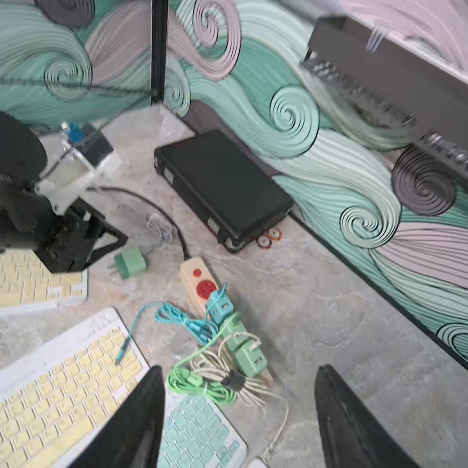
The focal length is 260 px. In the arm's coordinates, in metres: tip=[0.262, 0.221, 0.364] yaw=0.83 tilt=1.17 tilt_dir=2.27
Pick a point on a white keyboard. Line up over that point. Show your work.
White keyboard: pixel (30, 416)
Spot straight below the gripper: (157, 442)
Error right in the picture ≈ -0.165 m
Error up in the picture ≈ 0.022 m
Picture right, in the arm's axes = (cos(yaw), sin(yaw)) = (cos(0.83), sin(0.83)) = (0.675, 0.738)
Picture up, in the arm's axes = (-sin(yaw), cos(yaw)) = (-0.738, 0.675)
Move = error right × picture right + error up × picture up = -0.165 × (0.675, 0.738) + 0.022 × (-0.738, 0.675) = (-0.128, -0.107) m
Goal = tip + move = (0.262, 0.221) + (-0.128, -0.107) = (0.134, 0.114) m
Distance to move = √((-0.128)² + (-0.107)²) = 0.167 m
Lined up before the move (within 0.02 m)? 0.167 ≥ 0.02, so no
